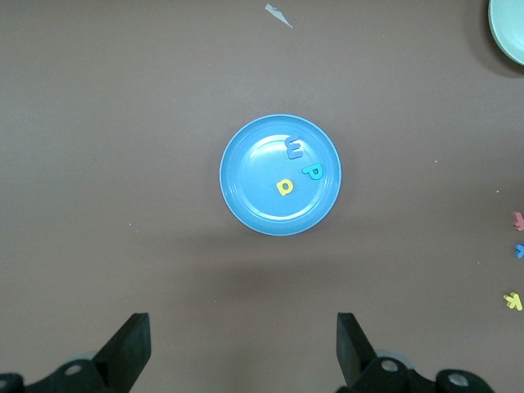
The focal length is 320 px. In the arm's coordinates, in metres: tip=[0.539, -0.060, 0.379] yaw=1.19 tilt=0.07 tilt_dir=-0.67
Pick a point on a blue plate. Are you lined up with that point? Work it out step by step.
Blue plate: pixel (281, 172)
Going straight down, the gripper lands at: (262, 202)
Gap right in the image: about 0.031 m
Gap up in the image: about 0.050 m
Image right, in the arm's axes = (cos(yaw), sin(yaw)) = (cos(1.19), sin(1.19)) = (0.372, 0.928)
Image up, in the arm's axes = (-sin(yaw), cos(yaw)) = (-0.928, 0.372)
Move = gap right * image right + gap up * image up = 0.031 * (0.372, 0.928) + 0.050 * (-0.928, 0.372) = (-0.035, 0.047) m
New position = tip + move = (0.539, -0.060) + (-0.035, 0.047) = (0.504, -0.013) m
Distance to move = sqrt((-0.035)^2 + 0.047^2) = 0.059 m
Lined up (within 0.02 m)? 0.059 >= 0.02, so no
